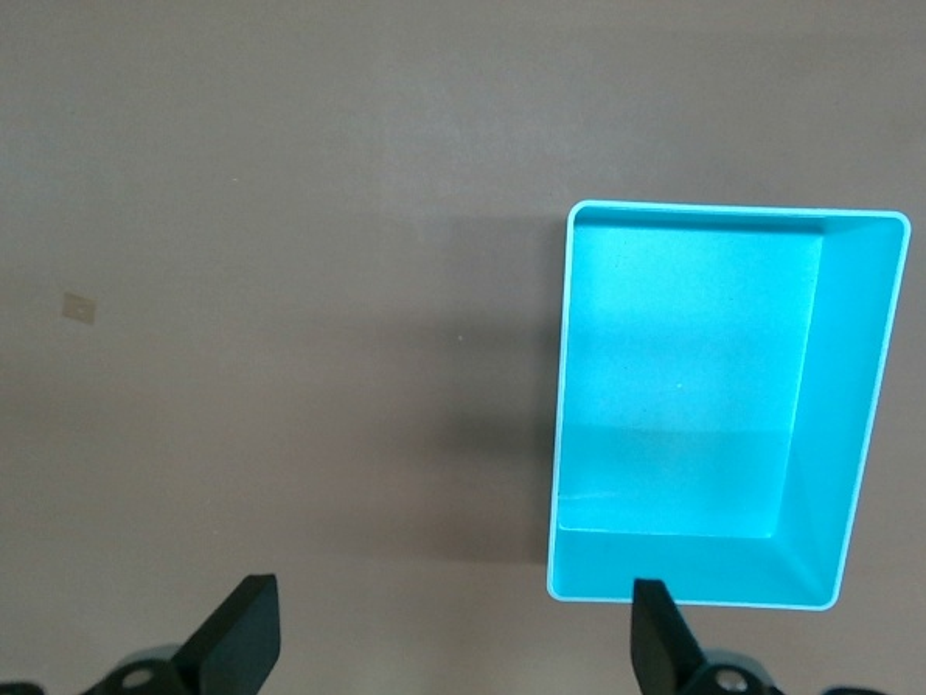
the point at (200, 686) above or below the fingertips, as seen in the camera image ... Below.
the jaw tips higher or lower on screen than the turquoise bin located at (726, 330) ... Lower.
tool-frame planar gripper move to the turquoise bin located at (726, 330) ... 21.8 centimeters right and 5.6 centimeters up.
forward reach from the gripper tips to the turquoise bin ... 38.5 centimeters.
